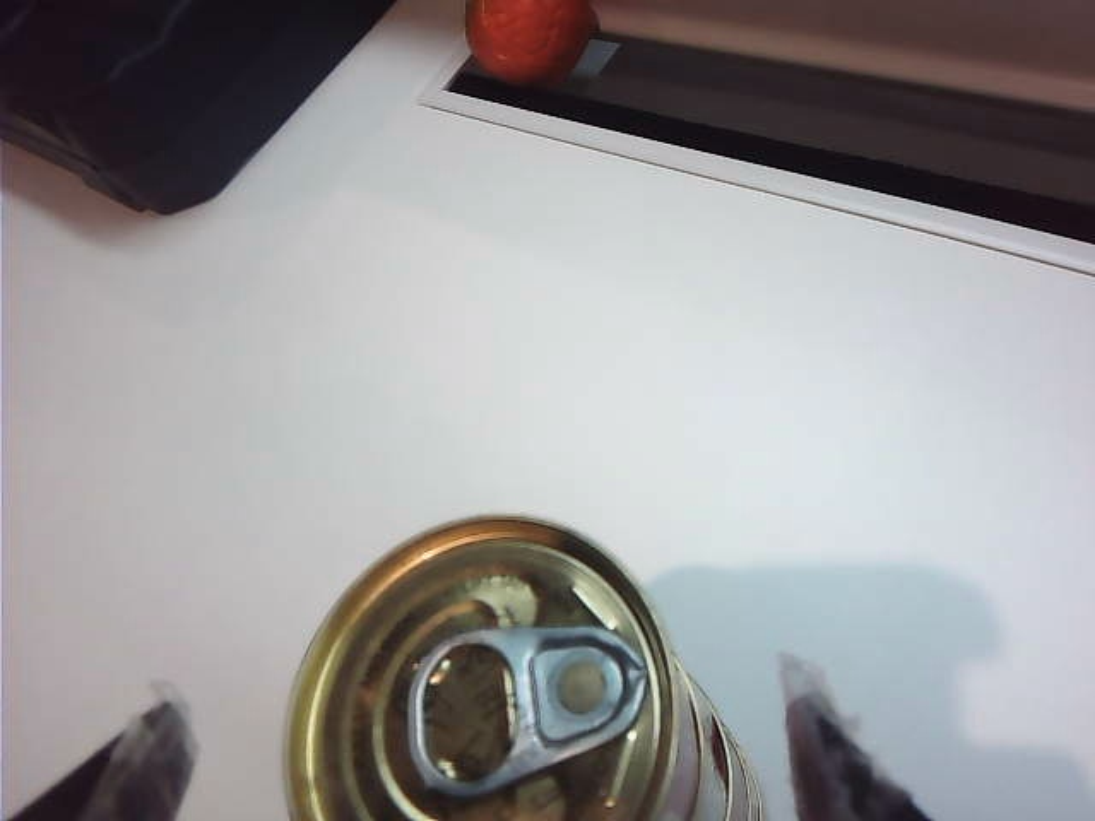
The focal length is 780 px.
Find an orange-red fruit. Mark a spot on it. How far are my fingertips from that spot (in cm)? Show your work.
Where the fingertips would meet: pixel (484, 710), depth ≈ 9.6 cm
Orange-red fruit: pixel (526, 41), depth ≈ 42.4 cm
Forward = object depth − fingertip depth = 42.4 − 9.6 = 32.8 cm
Right of the fingertips ≈ -0.8 cm
Down from the fingertips ≈ -23.6 cm
Distance = √(forward² + right² + down²) = √(32.8² + (-0.8)² + (-23.6)²) = 40.4 cm
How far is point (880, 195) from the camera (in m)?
0.344
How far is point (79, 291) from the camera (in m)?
0.502
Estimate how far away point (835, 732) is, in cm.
24.8
